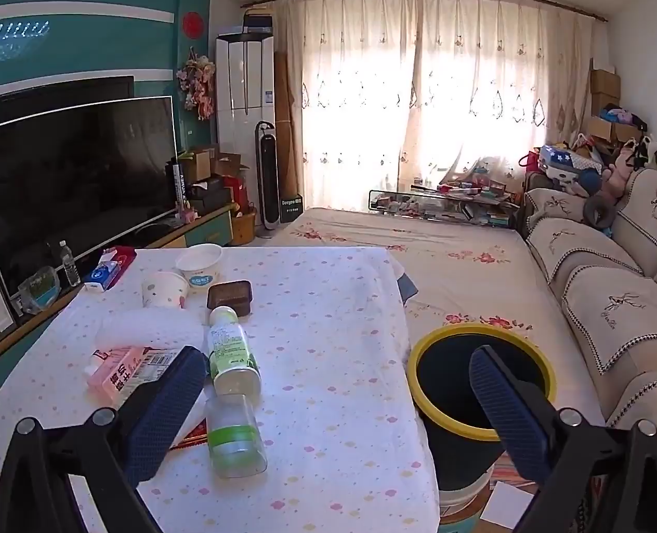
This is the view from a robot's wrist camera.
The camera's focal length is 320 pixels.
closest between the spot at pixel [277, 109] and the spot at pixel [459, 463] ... spot at pixel [459, 463]
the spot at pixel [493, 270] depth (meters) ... 1.67
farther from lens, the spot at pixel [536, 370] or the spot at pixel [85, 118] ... spot at pixel [85, 118]
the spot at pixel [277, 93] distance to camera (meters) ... 2.60
